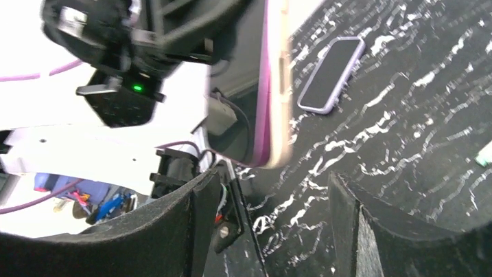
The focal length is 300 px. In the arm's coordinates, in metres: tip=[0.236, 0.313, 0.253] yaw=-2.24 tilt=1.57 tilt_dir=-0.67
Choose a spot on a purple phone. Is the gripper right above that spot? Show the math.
Purple phone: at (241, 80)
Going straight down, the gripper lands at: (433, 275)
Error right in the image ≈ -0.002 m
Error up in the image ≈ 0.053 m
Image right, in the arm's axes = (cos(yaw), sin(yaw)) = (cos(-2.24), sin(-2.24)) = (-0.620, -0.784)
Image up, in the arm's axes = (-sin(yaw), cos(yaw)) = (0.784, -0.620)
Move = error right * image right + error up * image up = -0.002 * (-0.620, -0.784) + 0.053 * (0.784, -0.620) = (0.043, -0.031) m
New position = tip + move = (0.236, 0.313) + (0.043, -0.031) = (0.279, 0.282) m
Distance to move = sqrt(0.043^2 + (-0.031)^2) = 0.053 m
Lined up (within 0.02 m)? 0.053 >= 0.02, so no
